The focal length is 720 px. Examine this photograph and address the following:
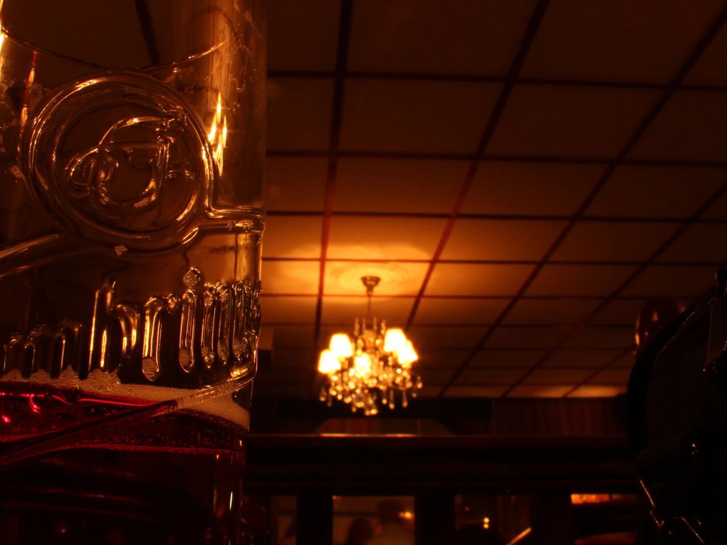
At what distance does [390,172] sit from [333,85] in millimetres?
842

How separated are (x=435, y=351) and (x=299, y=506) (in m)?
6.34

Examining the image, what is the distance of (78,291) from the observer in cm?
27

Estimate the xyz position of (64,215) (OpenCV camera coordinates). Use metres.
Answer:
(-0.12, -0.02, 0.28)

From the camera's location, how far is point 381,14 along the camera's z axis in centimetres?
279

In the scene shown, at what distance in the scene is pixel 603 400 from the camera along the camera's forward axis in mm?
9656

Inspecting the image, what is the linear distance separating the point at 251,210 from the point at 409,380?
5884mm

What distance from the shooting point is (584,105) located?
11.1 feet

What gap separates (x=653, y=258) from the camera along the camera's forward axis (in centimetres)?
509

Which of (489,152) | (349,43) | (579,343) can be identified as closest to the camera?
(349,43)

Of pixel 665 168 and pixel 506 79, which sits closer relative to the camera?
pixel 506 79

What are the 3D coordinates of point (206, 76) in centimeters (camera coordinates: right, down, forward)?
(-7, -9, 31)

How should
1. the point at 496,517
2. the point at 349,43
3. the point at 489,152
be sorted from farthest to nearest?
the point at 496,517 > the point at 489,152 > the point at 349,43

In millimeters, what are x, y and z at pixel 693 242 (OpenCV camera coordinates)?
(2174, -202, 4843)

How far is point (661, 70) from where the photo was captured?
318 centimetres

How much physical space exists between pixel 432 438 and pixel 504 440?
10 cm

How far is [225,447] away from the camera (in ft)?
0.98

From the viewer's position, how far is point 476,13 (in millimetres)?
2801

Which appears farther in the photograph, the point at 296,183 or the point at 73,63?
the point at 296,183

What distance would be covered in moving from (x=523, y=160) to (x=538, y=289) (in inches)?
79.1

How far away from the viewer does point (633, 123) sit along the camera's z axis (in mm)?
3546

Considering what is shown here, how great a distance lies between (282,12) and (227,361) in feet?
8.61

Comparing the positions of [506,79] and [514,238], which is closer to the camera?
[506,79]
